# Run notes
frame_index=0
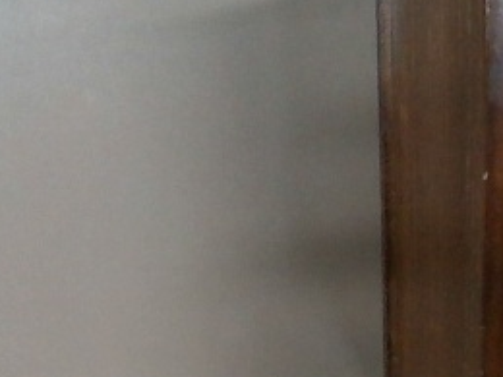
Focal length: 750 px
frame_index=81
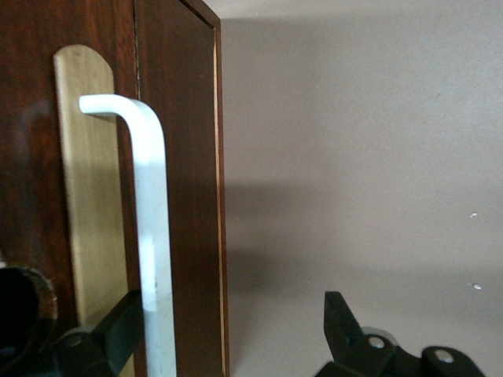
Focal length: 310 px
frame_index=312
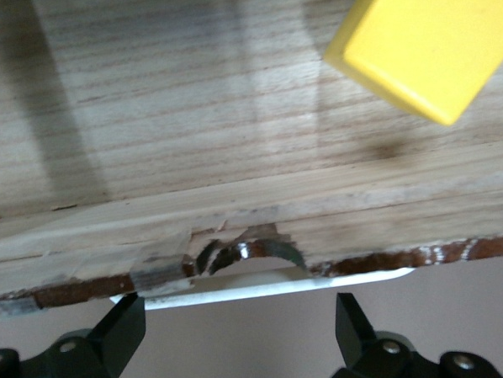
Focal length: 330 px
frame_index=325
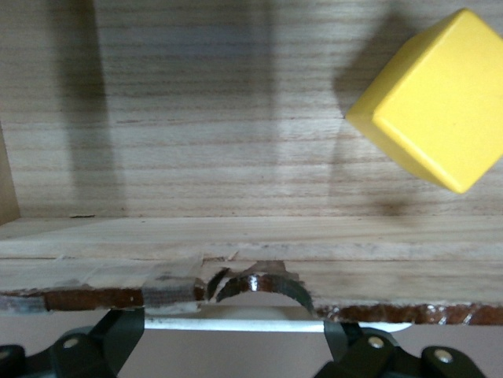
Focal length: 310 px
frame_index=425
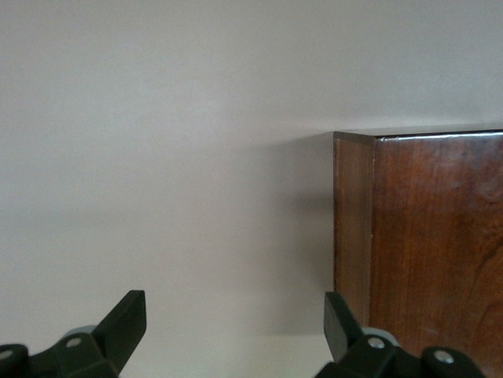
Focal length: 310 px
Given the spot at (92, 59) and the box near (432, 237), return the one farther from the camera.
the spot at (92, 59)

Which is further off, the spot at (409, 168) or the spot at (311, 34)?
the spot at (311, 34)

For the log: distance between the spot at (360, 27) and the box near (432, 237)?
35.6 centimeters

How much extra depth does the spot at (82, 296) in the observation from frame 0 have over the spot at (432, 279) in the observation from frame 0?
11.8 centimeters

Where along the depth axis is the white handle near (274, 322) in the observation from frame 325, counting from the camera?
16.8 centimeters

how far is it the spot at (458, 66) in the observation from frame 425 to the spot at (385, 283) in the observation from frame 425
39.2 centimeters

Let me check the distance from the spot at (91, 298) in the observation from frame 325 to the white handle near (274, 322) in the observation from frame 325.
10.2 centimeters

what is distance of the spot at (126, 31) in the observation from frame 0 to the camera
56.7 centimeters

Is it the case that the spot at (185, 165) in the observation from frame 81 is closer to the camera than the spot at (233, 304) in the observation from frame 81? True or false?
true

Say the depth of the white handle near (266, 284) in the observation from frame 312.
17.2 centimeters

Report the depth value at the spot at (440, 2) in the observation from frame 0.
44.2 centimeters

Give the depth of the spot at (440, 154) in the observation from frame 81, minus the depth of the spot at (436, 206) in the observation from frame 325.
5.1 centimeters

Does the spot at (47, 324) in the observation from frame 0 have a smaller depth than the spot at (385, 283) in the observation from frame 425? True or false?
false

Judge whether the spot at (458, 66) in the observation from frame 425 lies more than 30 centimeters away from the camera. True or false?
true

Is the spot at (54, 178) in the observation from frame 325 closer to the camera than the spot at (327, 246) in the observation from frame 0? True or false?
true

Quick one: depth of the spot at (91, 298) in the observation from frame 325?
10.0 centimeters

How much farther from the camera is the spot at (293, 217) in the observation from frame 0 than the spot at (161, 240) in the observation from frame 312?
47.6 centimeters

